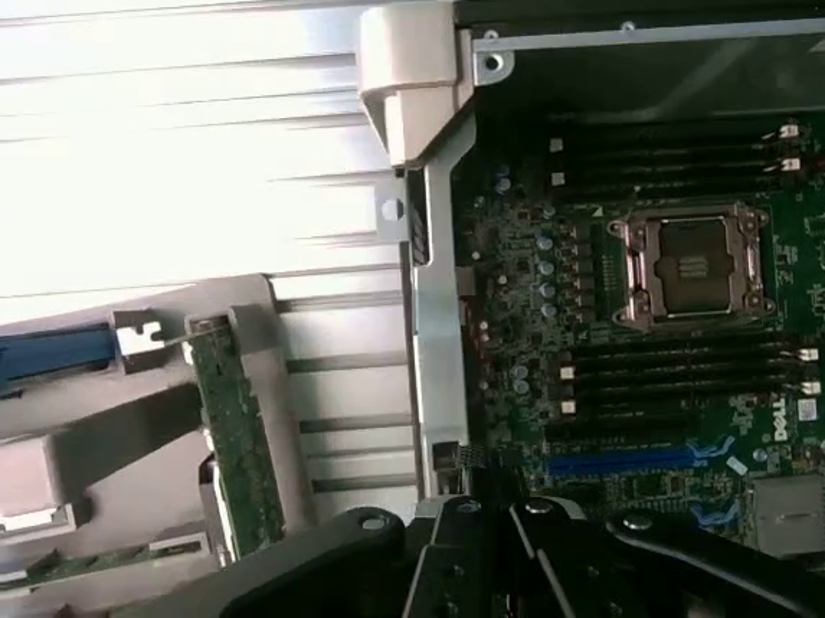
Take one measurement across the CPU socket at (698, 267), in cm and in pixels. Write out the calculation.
Actual size ≈ 8.4 cm
Edges: (626, 272), (758, 263)
Size in the image = √((758 - 626)² + (272 - 263)²) = 132 px
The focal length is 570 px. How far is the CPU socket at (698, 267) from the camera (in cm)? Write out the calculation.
Distance from the camera = focal length × actual size / size in the image = 570 × 8.4 / 132 = 36.3 cm
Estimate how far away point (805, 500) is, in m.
0.35
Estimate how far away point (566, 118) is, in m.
0.34
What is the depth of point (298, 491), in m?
0.36
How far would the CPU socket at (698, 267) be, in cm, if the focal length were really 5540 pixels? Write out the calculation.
Distance from the camera = focal length × actual size / size in the image = 5540 × 8.4 / 132 = 352.5 cm
